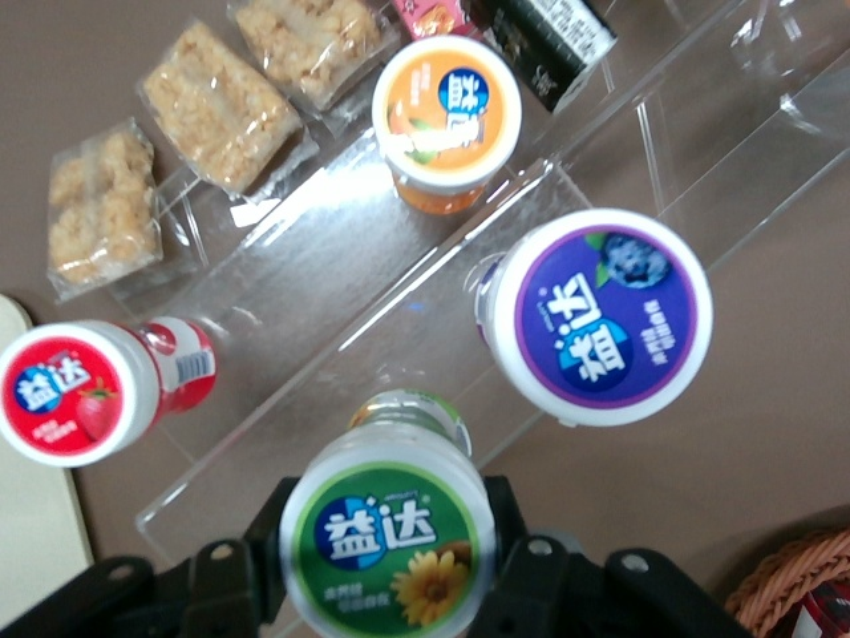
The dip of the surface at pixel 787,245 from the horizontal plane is 0°.
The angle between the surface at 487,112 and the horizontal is 4°.
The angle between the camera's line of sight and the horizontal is 87°.
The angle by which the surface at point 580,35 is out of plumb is 82°.
